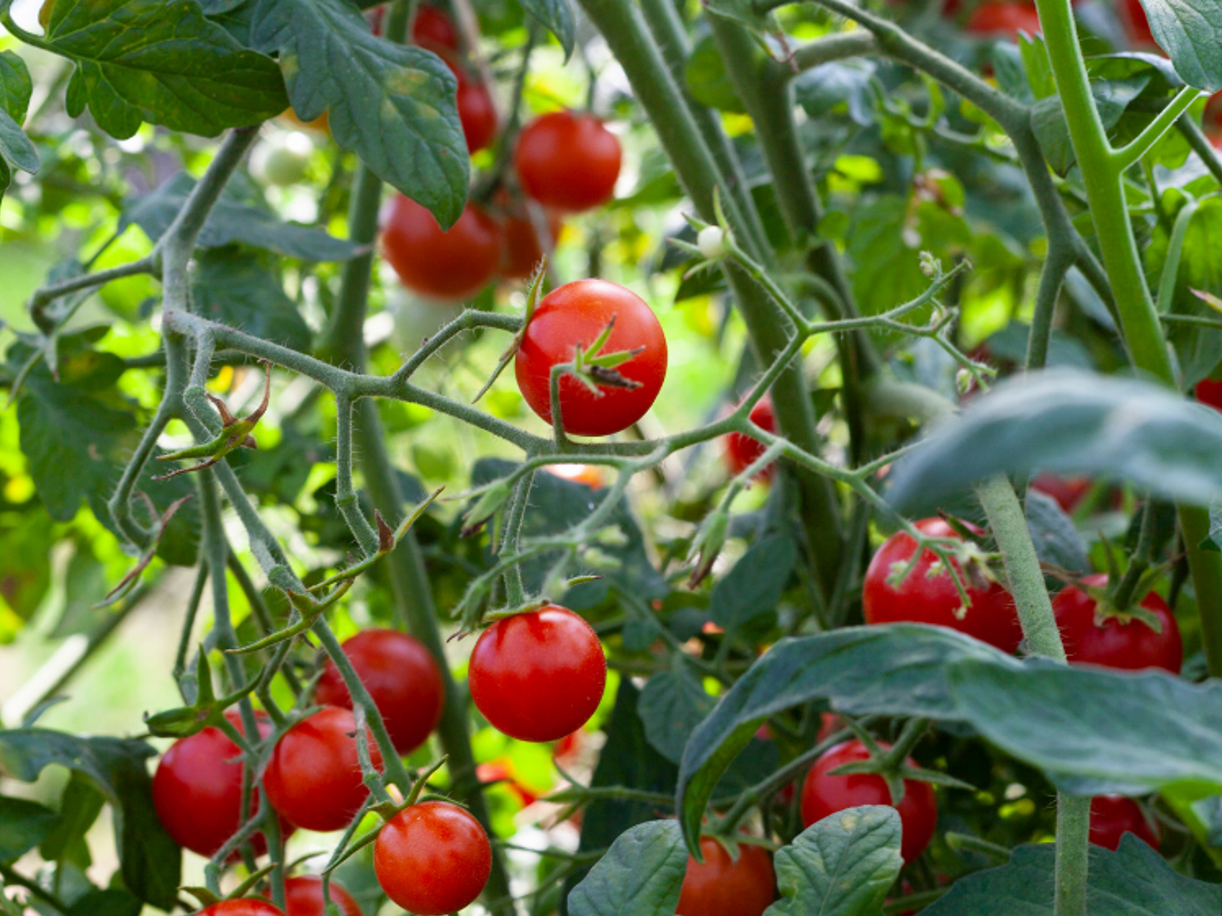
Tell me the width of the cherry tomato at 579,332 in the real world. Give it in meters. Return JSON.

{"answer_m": 0.028}

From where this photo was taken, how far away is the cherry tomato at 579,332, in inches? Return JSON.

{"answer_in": 14.3}

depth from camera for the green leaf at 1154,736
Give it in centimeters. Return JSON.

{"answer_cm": 27.3}

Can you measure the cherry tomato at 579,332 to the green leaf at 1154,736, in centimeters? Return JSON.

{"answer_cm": 14.0}

